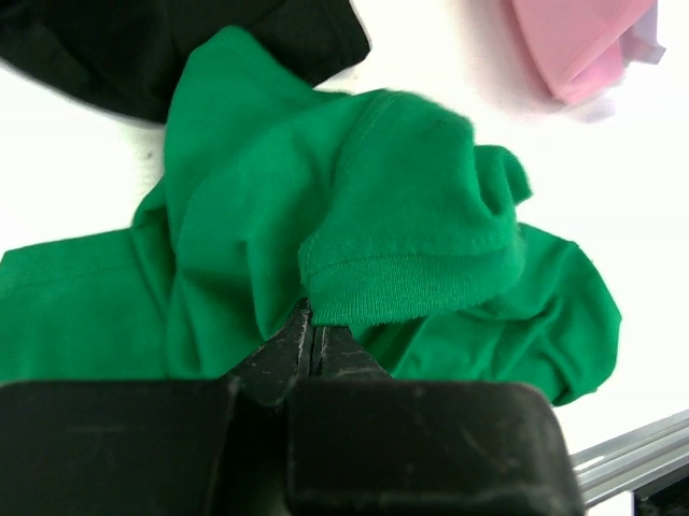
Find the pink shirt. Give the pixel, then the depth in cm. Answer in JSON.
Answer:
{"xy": [581, 43], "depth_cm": 26.0}

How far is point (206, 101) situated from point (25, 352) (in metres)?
0.138

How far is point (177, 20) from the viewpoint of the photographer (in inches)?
8.38

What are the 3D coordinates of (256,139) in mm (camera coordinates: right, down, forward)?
(-31, -49, 167)

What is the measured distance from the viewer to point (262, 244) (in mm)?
157

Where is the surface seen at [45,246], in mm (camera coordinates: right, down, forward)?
(-139, -7, 199)

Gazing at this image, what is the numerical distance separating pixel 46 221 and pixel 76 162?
32 mm

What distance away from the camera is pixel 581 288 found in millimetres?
299

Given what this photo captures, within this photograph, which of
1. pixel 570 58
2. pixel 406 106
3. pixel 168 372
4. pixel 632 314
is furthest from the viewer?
pixel 632 314

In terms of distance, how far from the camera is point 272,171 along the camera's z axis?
163mm

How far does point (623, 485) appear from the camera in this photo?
14.35 inches

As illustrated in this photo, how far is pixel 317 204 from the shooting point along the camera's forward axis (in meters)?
0.159

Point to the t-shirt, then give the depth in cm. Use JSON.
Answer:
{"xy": [377, 215], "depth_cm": 12.1}

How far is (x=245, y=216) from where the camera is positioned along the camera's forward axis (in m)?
0.159

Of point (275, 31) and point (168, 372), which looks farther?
point (275, 31)

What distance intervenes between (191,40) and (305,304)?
0.542 ft

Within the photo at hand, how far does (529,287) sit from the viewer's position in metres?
0.288

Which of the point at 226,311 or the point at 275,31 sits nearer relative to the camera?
the point at 226,311

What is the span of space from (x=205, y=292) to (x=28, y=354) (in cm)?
8.5

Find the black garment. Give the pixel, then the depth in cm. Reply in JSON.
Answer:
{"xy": [108, 43], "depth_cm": 19.7}
